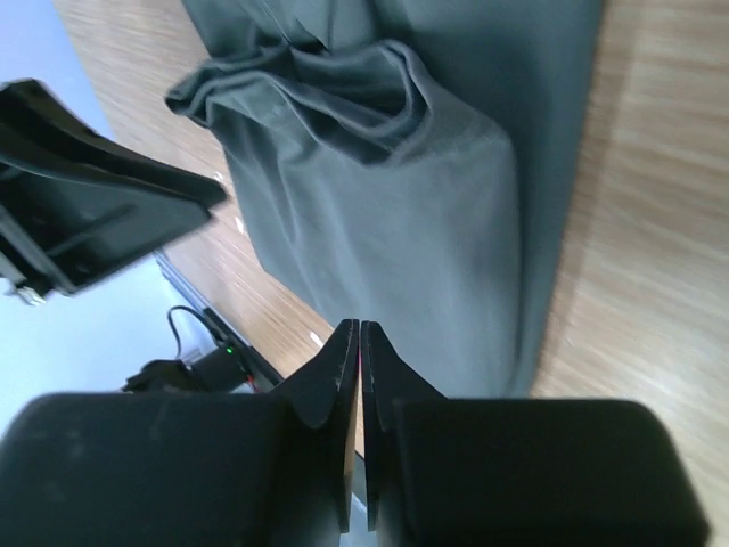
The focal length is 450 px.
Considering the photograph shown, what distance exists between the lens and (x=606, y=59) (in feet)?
0.365

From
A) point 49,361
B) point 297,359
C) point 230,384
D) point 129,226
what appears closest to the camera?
point 129,226

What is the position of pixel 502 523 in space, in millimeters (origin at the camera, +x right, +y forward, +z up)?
(9, 29, -17)

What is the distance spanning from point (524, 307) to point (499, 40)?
93 mm

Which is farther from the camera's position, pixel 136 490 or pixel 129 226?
pixel 129 226

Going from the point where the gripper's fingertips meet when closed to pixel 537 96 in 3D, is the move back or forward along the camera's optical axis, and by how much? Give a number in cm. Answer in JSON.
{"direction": "back", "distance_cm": 2.7}

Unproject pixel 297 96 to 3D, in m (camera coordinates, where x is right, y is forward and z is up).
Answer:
(-0.024, 0.158, 0.063)

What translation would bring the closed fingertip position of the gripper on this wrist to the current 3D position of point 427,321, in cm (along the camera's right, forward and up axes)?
(3.2, 6.1, -0.5)

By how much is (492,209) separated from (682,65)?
62 mm

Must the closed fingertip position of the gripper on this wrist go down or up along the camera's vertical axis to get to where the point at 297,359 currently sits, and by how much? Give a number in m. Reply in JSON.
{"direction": "down", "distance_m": 0.069}

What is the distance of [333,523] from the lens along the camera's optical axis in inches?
2.95

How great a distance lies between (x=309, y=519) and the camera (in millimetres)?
55

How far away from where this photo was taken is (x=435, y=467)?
31 millimetres

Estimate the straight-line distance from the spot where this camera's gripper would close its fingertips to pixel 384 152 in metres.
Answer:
0.058

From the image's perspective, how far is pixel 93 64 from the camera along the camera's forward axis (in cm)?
48.5

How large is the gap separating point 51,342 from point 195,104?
72.1 cm

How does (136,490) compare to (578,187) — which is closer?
(136,490)

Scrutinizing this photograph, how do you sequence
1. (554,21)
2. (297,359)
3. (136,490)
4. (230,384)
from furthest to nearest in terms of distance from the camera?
(230,384), (297,359), (554,21), (136,490)

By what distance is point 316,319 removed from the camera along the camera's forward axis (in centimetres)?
35.5

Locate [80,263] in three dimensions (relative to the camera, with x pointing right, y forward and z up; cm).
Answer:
(-14.7, 22.8, 0.5)

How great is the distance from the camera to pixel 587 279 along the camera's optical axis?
0.485 feet

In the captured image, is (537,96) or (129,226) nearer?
(537,96)

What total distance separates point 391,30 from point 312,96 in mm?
34

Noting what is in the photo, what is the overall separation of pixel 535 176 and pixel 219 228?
0.353 m

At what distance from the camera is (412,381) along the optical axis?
3.56 inches

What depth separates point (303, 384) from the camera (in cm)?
8.7
